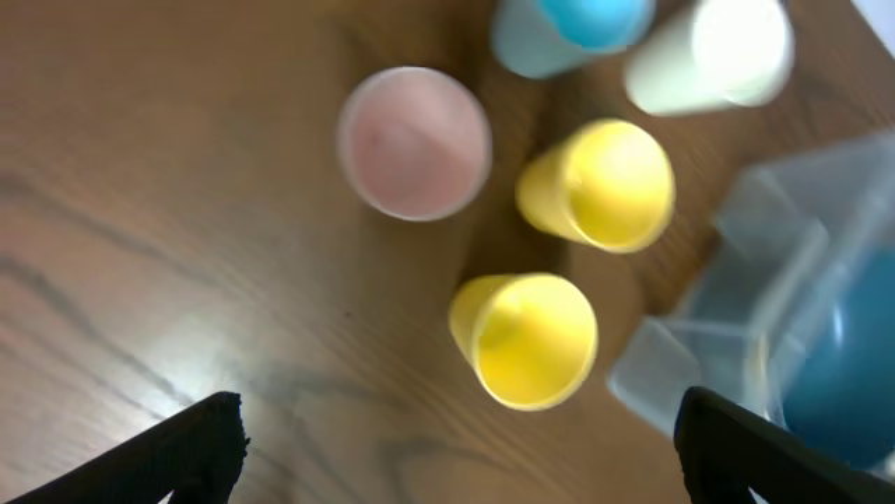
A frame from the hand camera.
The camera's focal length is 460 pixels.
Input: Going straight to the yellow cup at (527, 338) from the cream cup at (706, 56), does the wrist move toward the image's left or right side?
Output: Left.
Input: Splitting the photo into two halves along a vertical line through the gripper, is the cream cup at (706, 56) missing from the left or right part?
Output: Left.
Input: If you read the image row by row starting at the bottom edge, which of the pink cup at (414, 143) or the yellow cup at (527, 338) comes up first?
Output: The yellow cup.
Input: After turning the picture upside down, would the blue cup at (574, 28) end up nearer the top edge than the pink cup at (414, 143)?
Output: No.
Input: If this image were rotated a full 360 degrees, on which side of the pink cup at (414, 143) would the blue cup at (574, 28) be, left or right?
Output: Right.
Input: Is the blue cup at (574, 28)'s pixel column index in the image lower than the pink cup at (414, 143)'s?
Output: No.
